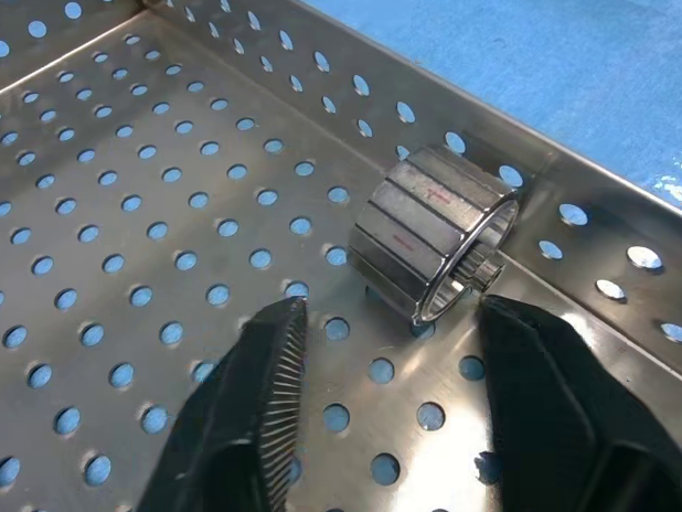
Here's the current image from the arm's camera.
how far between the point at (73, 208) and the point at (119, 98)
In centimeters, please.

Approximately 4.6 cm

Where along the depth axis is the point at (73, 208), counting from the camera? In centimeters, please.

Approximately 13.0 cm

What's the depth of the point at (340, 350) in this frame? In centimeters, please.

Approximately 10.3 cm

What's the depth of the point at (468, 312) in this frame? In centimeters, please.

Approximately 10.5 cm

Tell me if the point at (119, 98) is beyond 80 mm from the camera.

Yes

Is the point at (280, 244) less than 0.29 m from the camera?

Yes

